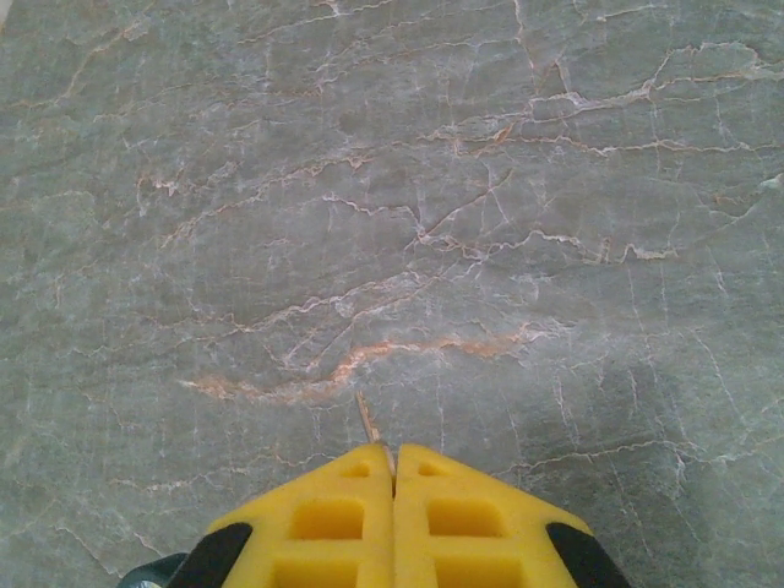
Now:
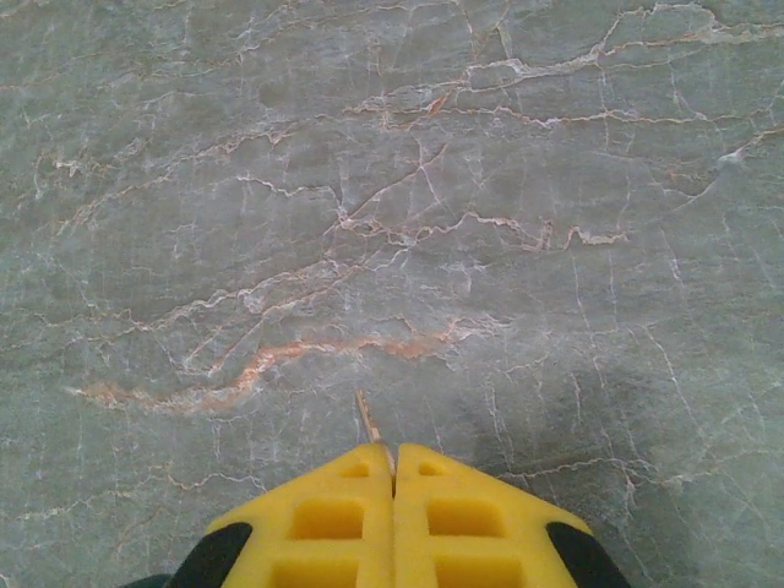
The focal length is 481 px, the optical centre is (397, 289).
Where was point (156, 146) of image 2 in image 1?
[246, 169]
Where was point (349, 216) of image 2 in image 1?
[427, 233]
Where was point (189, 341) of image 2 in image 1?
[287, 341]
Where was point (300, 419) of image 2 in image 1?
[391, 408]
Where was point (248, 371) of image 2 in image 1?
[342, 367]
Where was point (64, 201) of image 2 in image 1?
[165, 218]
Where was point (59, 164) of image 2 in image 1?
[158, 185]
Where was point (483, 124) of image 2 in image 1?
[545, 152]
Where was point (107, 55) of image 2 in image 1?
[195, 86]
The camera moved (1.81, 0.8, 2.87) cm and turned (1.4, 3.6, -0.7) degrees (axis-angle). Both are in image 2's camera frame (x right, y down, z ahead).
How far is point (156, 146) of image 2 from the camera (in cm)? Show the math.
Same point in image 1: (246, 169)
Lens distortion: small
With the camera's turn undone = (246, 169) rotated by (-1.4, -3.6, 0.7) degrees = (215, 177)
Shift in x = 215 - 156 = 59 px
Pixels from centre = 215 - 397 = -182 px
Depth = (focal length * move right - pixels from centre * move ahead) / shift = (481 * 1.81 - (-182) * 2.87) / 59 = (870.61 - (-522.34)) / 59 = 1392.95 / 59 = 23.6 cm
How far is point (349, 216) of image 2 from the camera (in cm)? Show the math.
Same point in image 1: (427, 233)
Lens distortion: small
With the camera's turn undone = (427, 233) rotated by (-1.4, -3.6, 0.7) degrees = (397, 245)
Shift in x = 397 - 349 = 48 px
Pixels from centre = 397 - 397 = 0 px
Depth = (focal length * move right - pixels from centre * move ahead) / shift = (481 * 1.81 - 0 * 2.87) / 48 = (870.61 - 0) / 48 = 870.61 / 48 = 18.1 cm
